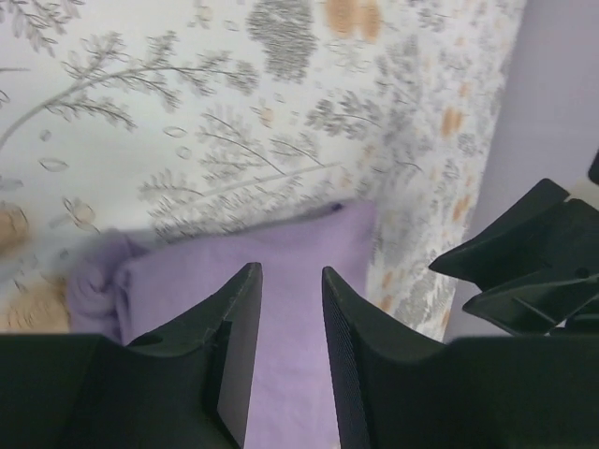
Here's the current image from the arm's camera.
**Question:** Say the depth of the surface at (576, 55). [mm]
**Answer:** Roughly 582 mm.

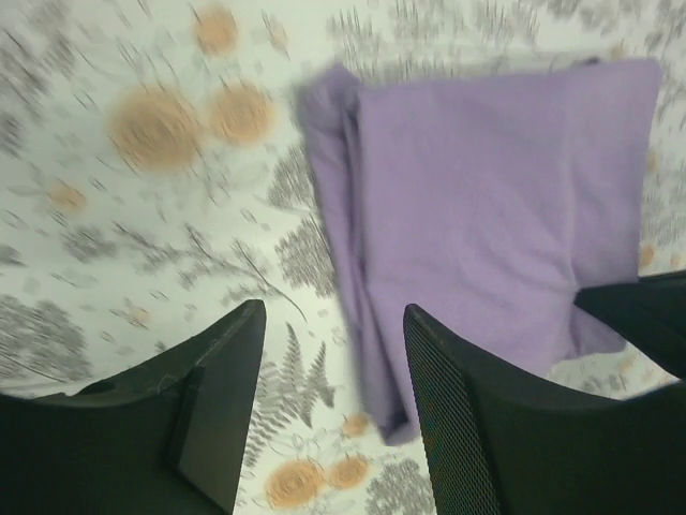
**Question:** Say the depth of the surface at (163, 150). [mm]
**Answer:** Roughly 201 mm.

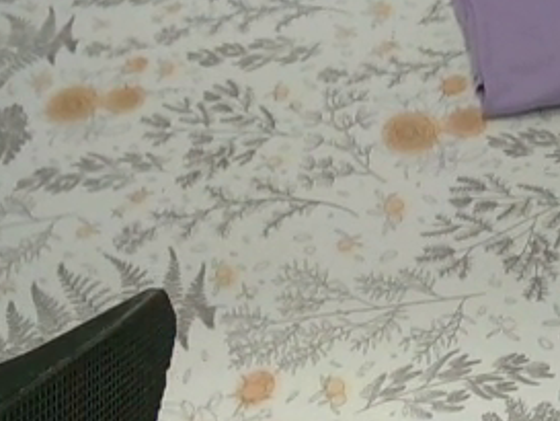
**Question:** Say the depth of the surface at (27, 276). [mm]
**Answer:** Roughly 549 mm.

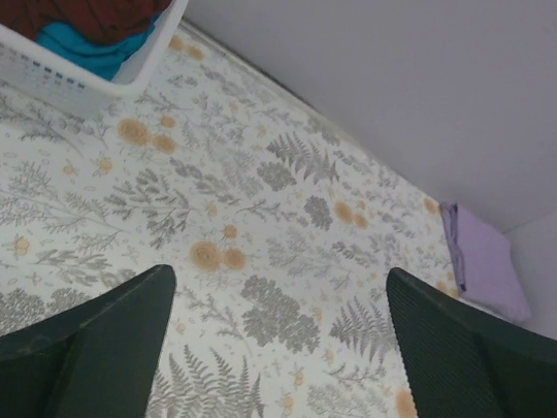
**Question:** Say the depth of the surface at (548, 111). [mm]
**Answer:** Roughly 738 mm.

